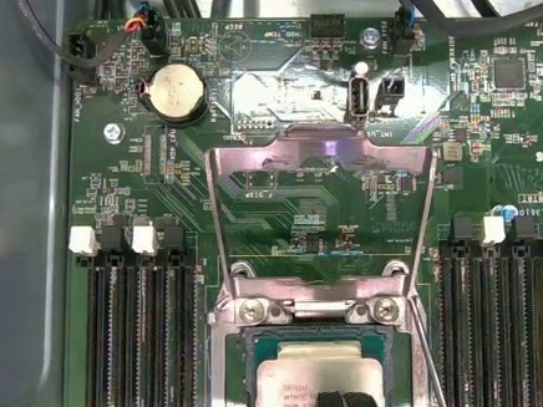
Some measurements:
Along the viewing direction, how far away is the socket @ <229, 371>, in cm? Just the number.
17.0
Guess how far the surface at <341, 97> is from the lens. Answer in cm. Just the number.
18.3
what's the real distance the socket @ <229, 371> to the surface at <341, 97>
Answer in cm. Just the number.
10.6
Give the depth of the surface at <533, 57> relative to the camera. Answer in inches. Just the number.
7.1
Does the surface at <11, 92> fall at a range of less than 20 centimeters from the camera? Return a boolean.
true
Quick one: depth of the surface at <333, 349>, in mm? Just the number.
164
